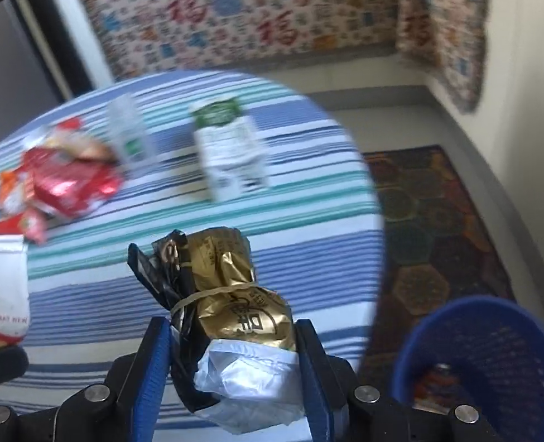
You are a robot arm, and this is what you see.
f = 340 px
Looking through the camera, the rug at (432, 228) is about 737 mm away.
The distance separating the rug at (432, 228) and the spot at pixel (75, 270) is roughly 728 mm.
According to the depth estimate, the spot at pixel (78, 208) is 259 mm from the camera.
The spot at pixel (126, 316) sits 193 mm from the camera.
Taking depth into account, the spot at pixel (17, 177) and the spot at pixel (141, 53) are 730 mm apart.
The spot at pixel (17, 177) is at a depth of 293 mm.
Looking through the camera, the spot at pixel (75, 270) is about 223 mm away.
